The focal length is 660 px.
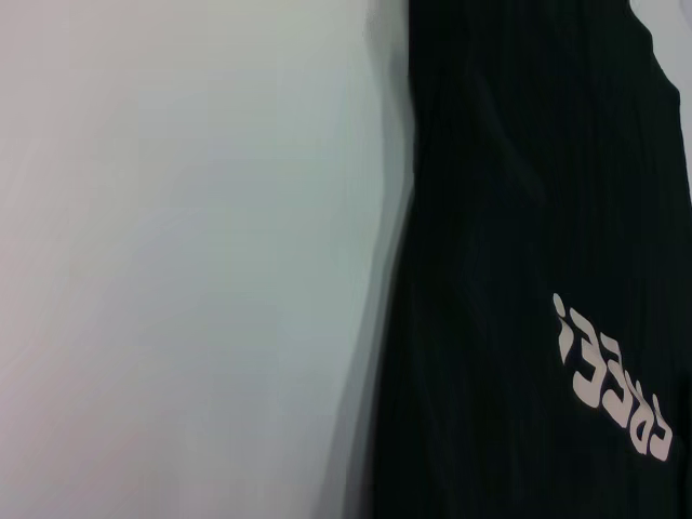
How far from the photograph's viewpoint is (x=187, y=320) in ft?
0.56

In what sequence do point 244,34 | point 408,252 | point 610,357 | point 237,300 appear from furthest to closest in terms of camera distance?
point 610,357, point 408,252, point 244,34, point 237,300

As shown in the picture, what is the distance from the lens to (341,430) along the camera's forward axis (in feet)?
0.68

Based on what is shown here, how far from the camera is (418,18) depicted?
0.996 ft

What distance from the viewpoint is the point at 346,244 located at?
0.764 feet

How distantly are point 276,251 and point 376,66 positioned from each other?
4.55 inches

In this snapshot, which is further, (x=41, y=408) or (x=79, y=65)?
(x=79, y=65)

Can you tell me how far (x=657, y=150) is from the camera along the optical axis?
2.108 ft

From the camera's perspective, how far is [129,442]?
151mm

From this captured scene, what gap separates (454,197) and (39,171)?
0.17 metres

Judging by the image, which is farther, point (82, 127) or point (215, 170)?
point (215, 170)

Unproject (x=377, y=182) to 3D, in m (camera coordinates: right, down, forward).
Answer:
(0.015, -0.032, 0.259)

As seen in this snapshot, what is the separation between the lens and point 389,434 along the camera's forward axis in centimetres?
22.2

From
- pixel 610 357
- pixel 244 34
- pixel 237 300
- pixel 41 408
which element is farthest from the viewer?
pixel 610 357

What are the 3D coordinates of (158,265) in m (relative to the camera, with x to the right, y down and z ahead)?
(-0.046, 0.001, 0.169)

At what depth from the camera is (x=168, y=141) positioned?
181 millimetres

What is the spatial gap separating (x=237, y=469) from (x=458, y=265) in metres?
0.13

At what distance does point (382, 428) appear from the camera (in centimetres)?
22.2

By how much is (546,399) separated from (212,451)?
0.20 meters

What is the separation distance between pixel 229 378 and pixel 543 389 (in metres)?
0.19

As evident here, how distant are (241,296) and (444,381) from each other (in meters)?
0.09

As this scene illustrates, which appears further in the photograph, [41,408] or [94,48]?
[94,48]

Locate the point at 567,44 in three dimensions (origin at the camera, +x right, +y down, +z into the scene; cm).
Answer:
(16.7, -16.0, 48.7)
